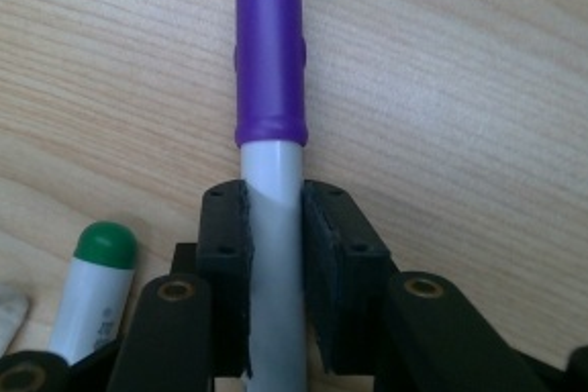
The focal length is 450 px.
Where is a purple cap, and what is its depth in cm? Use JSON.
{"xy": [272, 54], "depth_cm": 8.6}
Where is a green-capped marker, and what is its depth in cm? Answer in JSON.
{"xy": [99, 278], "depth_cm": 10.3}
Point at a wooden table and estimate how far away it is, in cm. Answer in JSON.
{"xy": [519, 94], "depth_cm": 11.1}
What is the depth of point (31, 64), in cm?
12.7
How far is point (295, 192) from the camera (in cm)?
8.8
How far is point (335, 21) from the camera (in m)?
0.118
